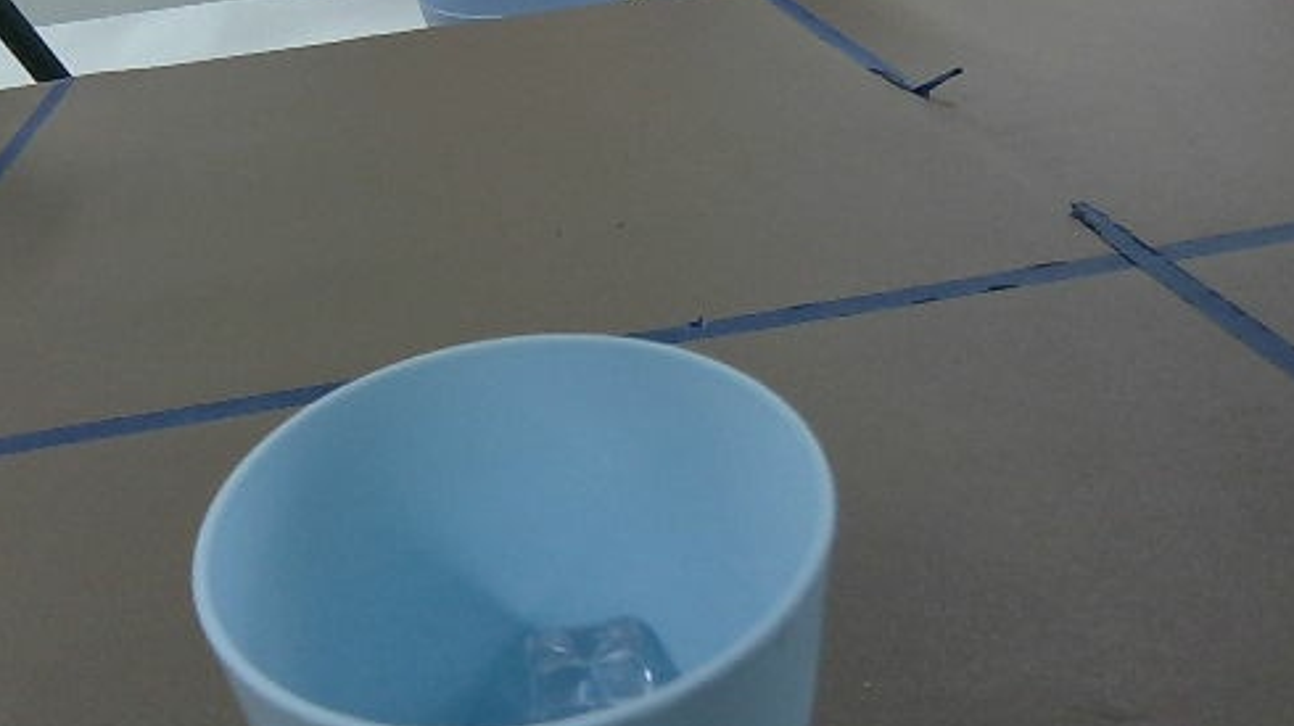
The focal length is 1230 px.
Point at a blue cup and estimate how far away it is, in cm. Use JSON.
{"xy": [481, 502], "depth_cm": 18.7}
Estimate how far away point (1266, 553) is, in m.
0.24
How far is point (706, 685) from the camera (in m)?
0.12
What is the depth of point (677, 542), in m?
0.18
